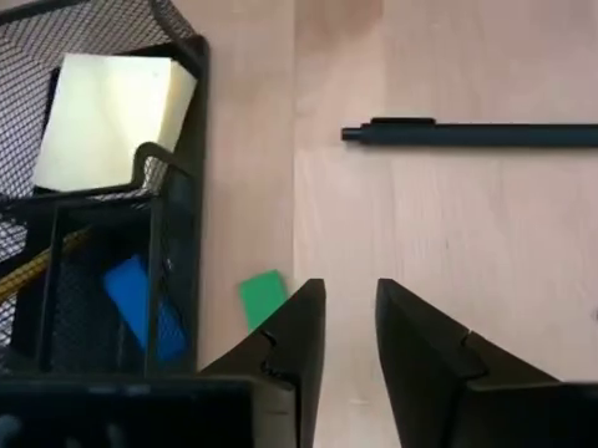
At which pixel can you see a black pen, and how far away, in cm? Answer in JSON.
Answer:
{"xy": [523, 132], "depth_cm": 17.1}

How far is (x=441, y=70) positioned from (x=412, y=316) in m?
0.154

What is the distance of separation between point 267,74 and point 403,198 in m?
0.103

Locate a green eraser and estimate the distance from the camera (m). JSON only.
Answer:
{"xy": [263, 299], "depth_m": 0.190}

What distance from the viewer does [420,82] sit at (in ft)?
0.640

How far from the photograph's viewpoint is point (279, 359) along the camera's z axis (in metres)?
0.063

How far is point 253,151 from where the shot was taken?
8.38 inches

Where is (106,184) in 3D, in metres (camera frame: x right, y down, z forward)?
(-0.099, -0.020, 0.210)

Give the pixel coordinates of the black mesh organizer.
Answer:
(167, 162)

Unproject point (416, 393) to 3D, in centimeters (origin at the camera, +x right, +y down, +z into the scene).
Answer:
(2.2, 3.1, 7.3)

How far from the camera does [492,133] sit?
0.574 ft

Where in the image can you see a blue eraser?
[142, 310]

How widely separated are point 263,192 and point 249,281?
1.79 inches

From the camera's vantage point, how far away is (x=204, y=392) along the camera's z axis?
35 millimetres

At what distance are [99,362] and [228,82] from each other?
0.159m

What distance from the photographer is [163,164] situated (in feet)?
0.609

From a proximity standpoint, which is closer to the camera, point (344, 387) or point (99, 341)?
point (344, 387)

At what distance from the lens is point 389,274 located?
0.584ft

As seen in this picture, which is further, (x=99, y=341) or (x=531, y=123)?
(x=99, y=341)

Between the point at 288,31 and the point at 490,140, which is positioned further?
the point at 288,31

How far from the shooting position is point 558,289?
0.157 m
